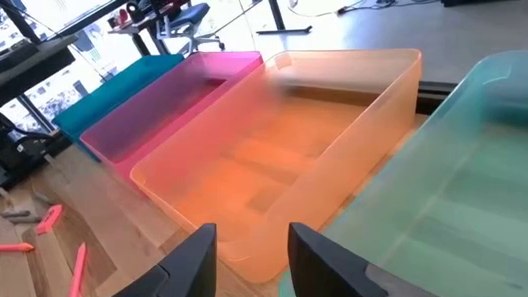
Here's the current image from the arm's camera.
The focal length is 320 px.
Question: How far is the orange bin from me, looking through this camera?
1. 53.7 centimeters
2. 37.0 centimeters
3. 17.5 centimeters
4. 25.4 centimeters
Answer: 2

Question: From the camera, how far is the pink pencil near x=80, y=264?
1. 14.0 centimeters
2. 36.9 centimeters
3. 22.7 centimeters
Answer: 2

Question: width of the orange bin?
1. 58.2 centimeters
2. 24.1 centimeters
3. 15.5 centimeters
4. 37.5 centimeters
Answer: 2

